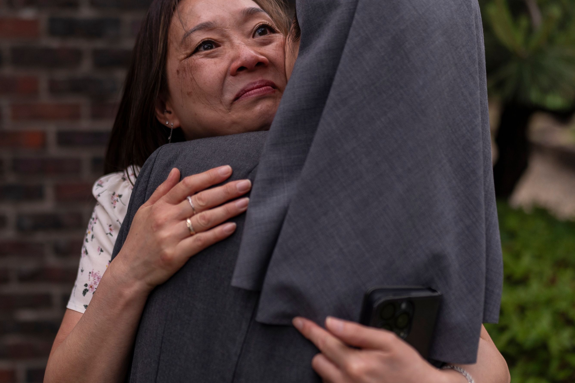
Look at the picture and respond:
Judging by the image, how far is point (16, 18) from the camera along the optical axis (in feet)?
7.72

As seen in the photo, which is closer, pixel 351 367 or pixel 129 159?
pixel 351 367

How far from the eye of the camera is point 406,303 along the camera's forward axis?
0.92 metres

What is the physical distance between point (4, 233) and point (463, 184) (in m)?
2.13

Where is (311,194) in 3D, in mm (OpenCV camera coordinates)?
(36, 4, 927)

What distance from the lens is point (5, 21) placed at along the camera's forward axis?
2.35 meters

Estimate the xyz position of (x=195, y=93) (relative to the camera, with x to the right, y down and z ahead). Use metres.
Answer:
(-0.23, -0.25, 1.46)

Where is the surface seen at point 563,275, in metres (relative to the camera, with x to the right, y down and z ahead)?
(1.31, 0.40, 2.94)

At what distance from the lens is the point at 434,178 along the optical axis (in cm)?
94

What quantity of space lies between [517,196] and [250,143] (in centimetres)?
1008

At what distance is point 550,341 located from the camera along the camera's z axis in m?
2.60

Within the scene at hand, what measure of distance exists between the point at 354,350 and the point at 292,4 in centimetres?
160

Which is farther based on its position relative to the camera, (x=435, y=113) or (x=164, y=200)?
(x=164, y=200)

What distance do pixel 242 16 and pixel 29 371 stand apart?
1940 mm

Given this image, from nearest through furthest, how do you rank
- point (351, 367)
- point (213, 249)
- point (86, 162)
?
point (351, 367)
point (213, 249)
point (86, 162)

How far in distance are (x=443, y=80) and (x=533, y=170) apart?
1235cm

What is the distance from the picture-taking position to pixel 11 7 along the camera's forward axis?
2.35 meters

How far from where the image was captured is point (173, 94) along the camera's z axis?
1541mm

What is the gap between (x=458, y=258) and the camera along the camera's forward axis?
97 centimetres

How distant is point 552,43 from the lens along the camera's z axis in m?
2.60

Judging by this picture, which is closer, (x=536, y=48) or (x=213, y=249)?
(x=213, y=249)

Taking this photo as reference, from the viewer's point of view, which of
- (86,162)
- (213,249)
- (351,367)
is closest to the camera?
(351,367)

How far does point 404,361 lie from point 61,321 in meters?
2.04
